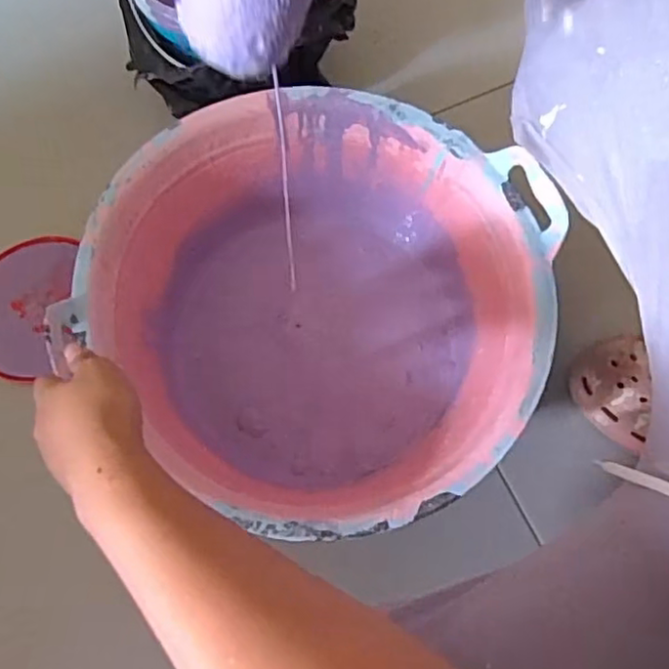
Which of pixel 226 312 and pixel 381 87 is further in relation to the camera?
pixel 381 87

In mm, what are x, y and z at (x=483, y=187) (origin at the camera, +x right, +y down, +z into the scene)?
(140, -139, 600)

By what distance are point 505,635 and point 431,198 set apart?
0.452m

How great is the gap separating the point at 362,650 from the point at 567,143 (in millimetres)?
354

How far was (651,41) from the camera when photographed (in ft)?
1.296

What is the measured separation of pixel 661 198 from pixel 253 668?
0.355m

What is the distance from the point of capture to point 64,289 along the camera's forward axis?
2.326 feet

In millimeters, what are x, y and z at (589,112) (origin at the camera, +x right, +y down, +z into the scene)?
(169, -147, 424)

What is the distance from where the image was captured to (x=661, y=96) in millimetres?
392

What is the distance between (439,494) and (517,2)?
0.694 metres

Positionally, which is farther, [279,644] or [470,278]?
[470,278]

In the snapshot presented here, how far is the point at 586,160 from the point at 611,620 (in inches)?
11.29

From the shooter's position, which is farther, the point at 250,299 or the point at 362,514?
the point at 250,299

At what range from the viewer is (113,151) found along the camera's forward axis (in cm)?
96.7

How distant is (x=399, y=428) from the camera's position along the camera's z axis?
67.8 centimetres

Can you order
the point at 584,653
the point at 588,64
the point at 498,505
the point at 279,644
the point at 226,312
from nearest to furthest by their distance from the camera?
the point at 279,644
the point at 584,653
the point at 588,64
the point at 498,505
the point at 226,312

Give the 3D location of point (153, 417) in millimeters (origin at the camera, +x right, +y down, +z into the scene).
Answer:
(-162, 74, 569)

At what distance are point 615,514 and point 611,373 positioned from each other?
31.5 cm

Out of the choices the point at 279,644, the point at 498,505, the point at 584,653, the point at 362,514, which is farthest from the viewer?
the point at 498,505

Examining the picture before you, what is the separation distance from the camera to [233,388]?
27.37 inches

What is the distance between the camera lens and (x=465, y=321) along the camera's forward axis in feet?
2.307

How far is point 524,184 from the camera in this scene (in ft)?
1.897

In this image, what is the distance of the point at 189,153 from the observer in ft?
2.070
